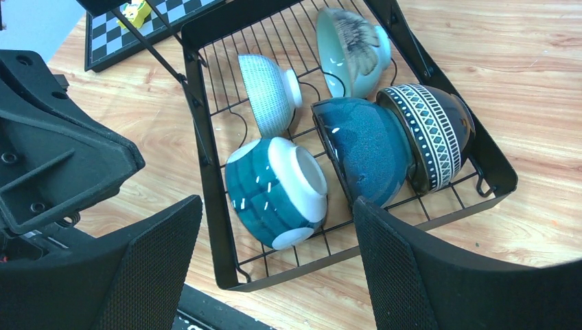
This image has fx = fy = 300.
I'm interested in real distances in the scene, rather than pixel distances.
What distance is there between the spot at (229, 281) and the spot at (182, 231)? ~0.215 metres
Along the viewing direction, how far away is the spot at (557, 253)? ~0.275 metres
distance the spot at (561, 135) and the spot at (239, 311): ~0.404 metres
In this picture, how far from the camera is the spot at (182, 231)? ~0.124 metres
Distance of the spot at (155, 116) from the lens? ~0.499 metres
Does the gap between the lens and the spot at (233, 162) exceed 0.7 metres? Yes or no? no
